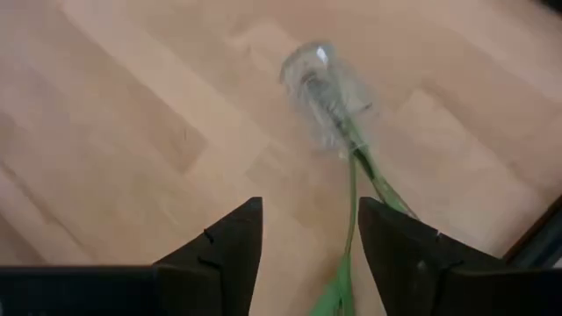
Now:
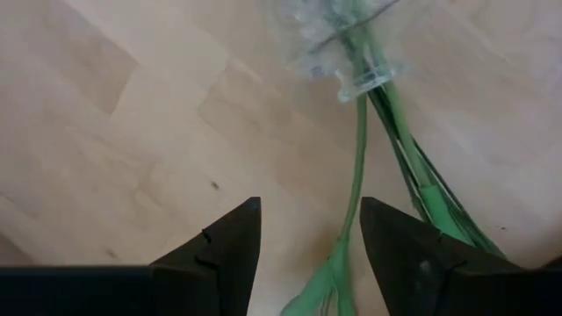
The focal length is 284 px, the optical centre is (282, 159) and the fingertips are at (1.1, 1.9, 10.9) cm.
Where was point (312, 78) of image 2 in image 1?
[323, 148]
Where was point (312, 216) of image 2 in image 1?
[322, 244]
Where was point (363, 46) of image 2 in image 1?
[349, 133]
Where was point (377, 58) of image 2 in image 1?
[358, 138]
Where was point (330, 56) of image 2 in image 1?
[335, 134]
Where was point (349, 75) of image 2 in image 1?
[344, 145]
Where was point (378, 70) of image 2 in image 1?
[358, 142]
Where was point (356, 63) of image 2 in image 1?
[347, 141]
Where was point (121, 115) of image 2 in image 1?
[191, 175]
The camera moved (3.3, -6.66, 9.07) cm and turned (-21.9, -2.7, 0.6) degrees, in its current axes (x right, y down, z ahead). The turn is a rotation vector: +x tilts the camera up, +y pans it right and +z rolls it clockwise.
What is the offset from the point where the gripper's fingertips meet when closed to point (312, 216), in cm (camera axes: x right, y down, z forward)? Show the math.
Same point in image 1: (322, 244)
Lens distortion: small
Without the rotation = (322, 244) rotated by (21.9, 2.7, -0.6) degrees = (334, 133)
Parallax in y = 133 − 216 = -83 px
Pixels from centre = 133 − 159 = -26 px
Depth = (focal length × move down − pixels from centre × move ahead) ÷ parallax = (284 × (-6.66) − (-26) × 9.07) ÷ (-83) = (-1891.44 − (-235.82)) ÷ (-83) = -1655.62 ÷ (-83) = 19.9 cm
Right of the camera = (x − centre x) × depth ÷ focal length = (312 − 282) × 19.9 ÷ 284 = 2.1 cm
Down from the camera = (y − centre y) × depth ÷ focal length = (216 − 159) × 19.9 ÷ 284 = 4.0 cm
Offset = (right, down, depth) − fingertips = (2.1, 4.0, 19.9) − (1.1, 1.9, 10.9) = (1.0, 2.1, 9.0) cm
Between the fingers? no
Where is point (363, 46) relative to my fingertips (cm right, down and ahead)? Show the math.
Same point in image 1: (349, 133)
Lens distortion: small
Without the rotation = (349, 133) rotated by (21.9, 2.7, -0.6) degrees = (372, 11)
Parallax in y = 11 − 46 = -35 px
Pixels from centre = 11 − 159 = -148 px
Depth = (focal length × move down − pixels from centre × move ahead) ÷ parallax = (284 × (-6.66) − (-148) × 9.07) ÷ (-35) = (-1891.44 − (-1342.36)) ÷ (-35) = -549.08 ÷ (-35) = 15.7 cm
Right of the camera = (x − centre x) × depth ÷ focal length = (363 − 282) × 15.7 ÷ 284 = 4.5 cm
Down from the camera = (y − centre y) × depth ÷ focal length = (46 − 159) × 15.7 ÷ 284 = -6.2 cm
Offset = (right, down, depth) − fingertips = (4.5, -6.2, 15.7) − (1.1, 1.9, 10.9) = (3.4, -8.1, 4.8) cm
Between the fingers? no
